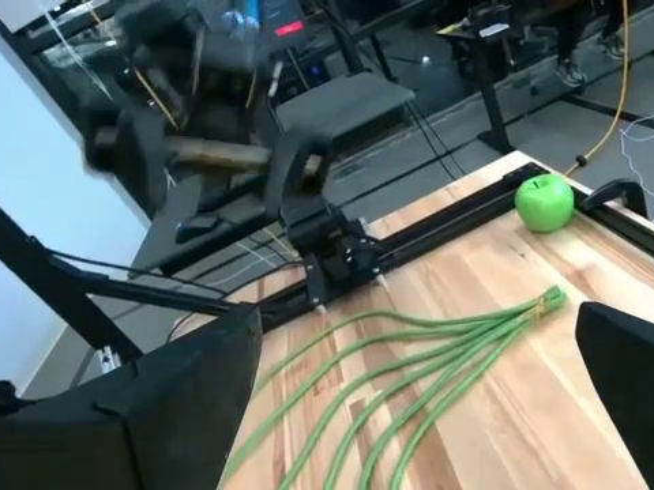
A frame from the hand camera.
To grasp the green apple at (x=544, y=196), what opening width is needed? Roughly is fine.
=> 77 mm or so.
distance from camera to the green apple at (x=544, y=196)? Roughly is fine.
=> The green apple at (x=544, y=196) sits about 614 mm away.
